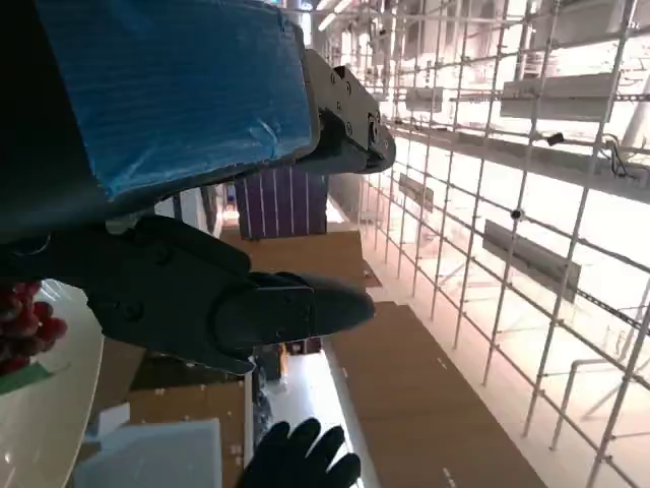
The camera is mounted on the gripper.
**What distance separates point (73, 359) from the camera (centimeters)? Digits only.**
41.6

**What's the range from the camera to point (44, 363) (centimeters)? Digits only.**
39.9

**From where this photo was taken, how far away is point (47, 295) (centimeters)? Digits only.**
40.2

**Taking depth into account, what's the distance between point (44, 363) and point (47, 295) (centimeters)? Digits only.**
6.9

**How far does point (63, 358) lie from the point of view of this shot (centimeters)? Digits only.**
41.1

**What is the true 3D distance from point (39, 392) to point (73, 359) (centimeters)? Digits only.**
4.2

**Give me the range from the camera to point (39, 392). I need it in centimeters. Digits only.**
38.3

